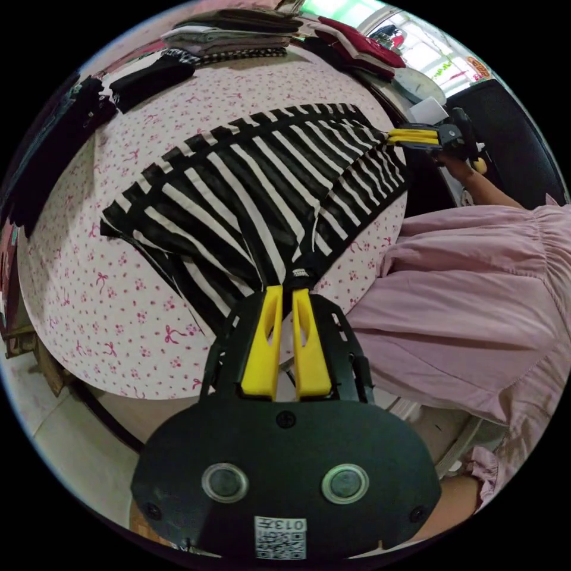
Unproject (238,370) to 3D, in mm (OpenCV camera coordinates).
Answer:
(-22, 35, 67)

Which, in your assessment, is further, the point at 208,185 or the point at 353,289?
the point at 353,289

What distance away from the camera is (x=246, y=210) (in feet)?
0.76

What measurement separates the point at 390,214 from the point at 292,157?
0.27 metres

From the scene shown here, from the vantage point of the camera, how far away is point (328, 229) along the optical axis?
10.78 inches

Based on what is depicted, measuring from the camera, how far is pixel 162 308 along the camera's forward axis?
21.7 cm

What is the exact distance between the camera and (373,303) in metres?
0.32

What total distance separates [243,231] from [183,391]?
290 millimetres

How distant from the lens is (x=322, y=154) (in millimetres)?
263

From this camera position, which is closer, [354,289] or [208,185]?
[208,185]

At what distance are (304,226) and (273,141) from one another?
7.16 inches

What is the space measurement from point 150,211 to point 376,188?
44.2 cm

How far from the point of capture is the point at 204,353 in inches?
9.41

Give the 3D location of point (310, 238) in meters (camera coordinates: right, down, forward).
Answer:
(0.037, -0.083, 0.260)

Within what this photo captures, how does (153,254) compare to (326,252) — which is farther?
(326,252)

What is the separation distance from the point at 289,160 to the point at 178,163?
193mm

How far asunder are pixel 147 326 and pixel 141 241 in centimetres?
13.4

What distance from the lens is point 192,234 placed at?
21.3 cm

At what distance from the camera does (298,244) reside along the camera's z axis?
25.7 centimetres

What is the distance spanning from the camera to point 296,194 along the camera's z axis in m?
0.26

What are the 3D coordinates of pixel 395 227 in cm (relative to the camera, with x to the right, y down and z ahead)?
(26.6, -15.7, 34.9)
